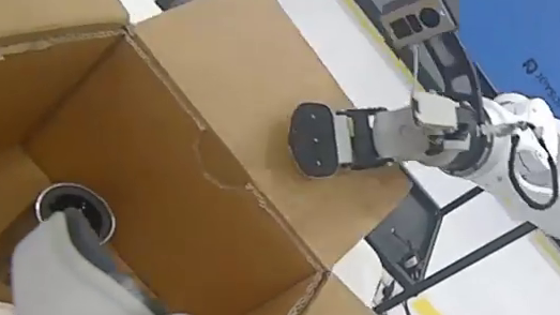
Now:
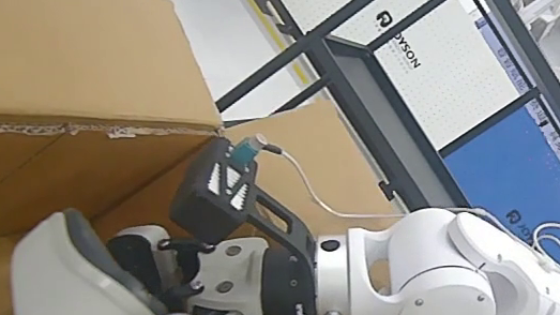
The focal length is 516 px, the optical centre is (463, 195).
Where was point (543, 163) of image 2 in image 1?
[558, 4]
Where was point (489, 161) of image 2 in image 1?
[500, 7]
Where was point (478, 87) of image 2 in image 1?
out of view
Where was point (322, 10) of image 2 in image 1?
out of view
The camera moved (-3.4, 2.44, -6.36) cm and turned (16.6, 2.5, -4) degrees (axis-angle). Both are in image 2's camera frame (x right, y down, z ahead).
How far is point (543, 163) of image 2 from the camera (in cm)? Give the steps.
Match in image 1: (558, 4)
Lens distortion: small
Corrected for the turn = (558, 4) rotated by (-16.6, -2.5, 4) degrees = (537, 168)
Disparity in x = 537 - 543 = -6 px, too small to triangulate
Depth by eye ≈ 308.0 cm
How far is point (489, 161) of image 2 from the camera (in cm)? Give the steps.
Match in image 1: (500, 7)
Lens distortion: small
Corrected for the turn = (500, 7) rotated by (-16.6, -2.5, 4) degrees = (483, 166)
Disparity in x = 483 - 489 = -6 px, too small to triangulate
Depth by eye ≈ 310.6 cm
